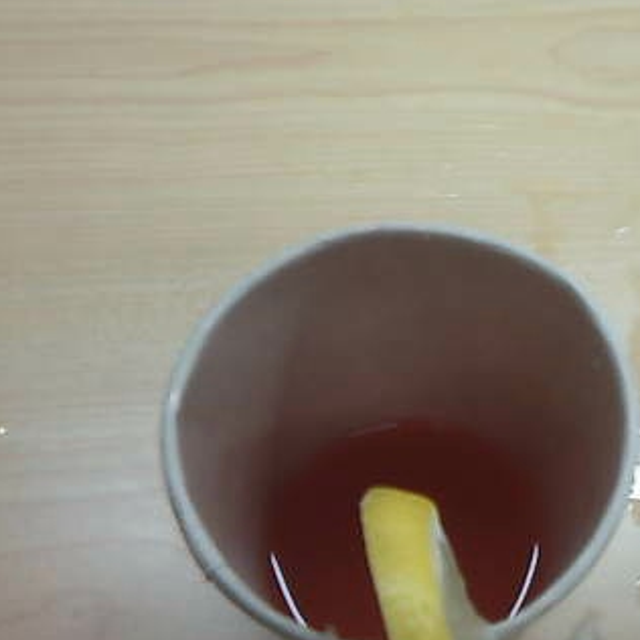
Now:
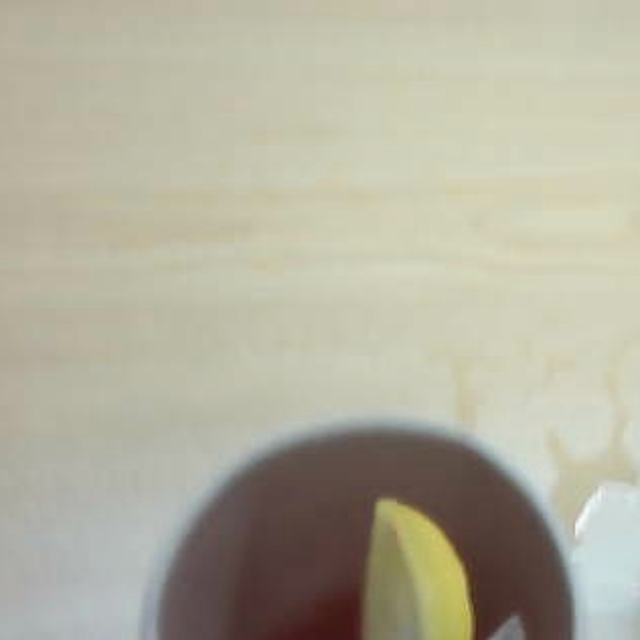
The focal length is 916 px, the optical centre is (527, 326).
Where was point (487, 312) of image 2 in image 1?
[568, 146]
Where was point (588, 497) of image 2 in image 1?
out of view
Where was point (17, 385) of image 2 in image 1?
[97, 210]
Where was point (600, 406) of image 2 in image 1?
out of view
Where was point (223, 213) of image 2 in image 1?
[295, 43]
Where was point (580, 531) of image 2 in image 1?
out of view
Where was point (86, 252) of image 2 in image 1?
[158, 81]
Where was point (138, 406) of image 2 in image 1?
[217, 232]
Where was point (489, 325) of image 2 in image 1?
[570, 159]
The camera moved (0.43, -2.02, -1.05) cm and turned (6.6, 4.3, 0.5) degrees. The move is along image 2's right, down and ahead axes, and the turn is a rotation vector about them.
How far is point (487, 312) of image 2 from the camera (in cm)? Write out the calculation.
In image 1: (568, 146)
Lens distortion: small
With the camera's turn undone = (568, 146) rotated by (-6.6, -4.3, -0.5) degrees = (498, 254)
Shift in y = 254 − 312 = -58 px
Pixels from centre = 254 − 326 = -72 px
Depth = (focal length × move down − pixels from centre × move ahead) ÷ shift = (916 × (-2.02) − (-72) × (-1.05)) ÷ (-58) = (-1850.32 − 75.6) ÷ (-58) = -1925.92 ÷ (-58) = 33.2 cm
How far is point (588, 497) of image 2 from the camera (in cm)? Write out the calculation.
In image 1: out of view, so can't triangulate
Depth by eye ≈ 28.5 cm
